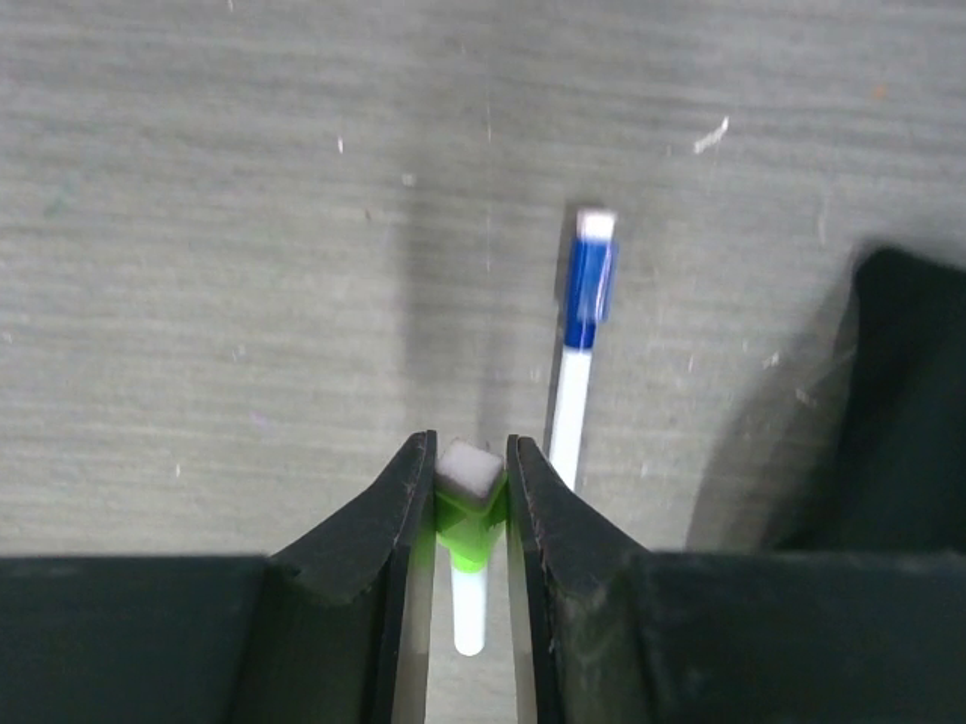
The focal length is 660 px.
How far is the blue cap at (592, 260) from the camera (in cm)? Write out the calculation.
Real size ≈ 4.1 cm
Edge pixels: (579, 349), (600, 210)
Size in the image = √((600 - 579)² + (349 - 210)²) = 141 px
Depth = focal length · real size / size in the image = 660 · 4.1 / 141 = 19.2 cm
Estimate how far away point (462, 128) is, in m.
0.18
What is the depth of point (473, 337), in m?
0.20
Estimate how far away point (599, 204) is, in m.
0.19
